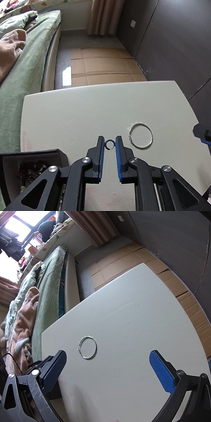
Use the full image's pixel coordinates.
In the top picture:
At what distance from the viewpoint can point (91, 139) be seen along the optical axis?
0.177 metres

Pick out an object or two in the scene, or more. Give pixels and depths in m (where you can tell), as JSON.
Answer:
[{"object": "white table", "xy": [82, 111], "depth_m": 0.201}, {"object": "silver hoop", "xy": [141, 135]}, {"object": "small dark ring", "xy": [110, 144]}, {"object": "box", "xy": [10, 166]}]

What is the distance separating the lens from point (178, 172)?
0.156m

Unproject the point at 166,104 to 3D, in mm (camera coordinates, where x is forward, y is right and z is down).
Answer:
(247, 155, -5)

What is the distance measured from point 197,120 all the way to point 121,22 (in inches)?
60.59

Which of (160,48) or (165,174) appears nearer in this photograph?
(165,174)

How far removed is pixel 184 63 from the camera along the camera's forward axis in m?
0.532

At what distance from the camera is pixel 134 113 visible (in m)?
0.218

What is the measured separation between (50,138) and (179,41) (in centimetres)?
85.9

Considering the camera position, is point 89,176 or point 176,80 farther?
point 176,80

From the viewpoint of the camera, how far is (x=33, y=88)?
0.266 meters

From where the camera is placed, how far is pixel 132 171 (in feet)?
0.229

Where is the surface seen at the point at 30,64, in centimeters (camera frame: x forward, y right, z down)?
(26.7, -24.2, -13.4)

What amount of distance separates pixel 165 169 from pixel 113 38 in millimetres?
1703

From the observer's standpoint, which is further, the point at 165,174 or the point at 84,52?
the point at 84,52

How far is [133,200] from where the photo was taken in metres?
0.124

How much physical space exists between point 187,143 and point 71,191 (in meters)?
0.266

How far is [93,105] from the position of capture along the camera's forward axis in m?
0.213
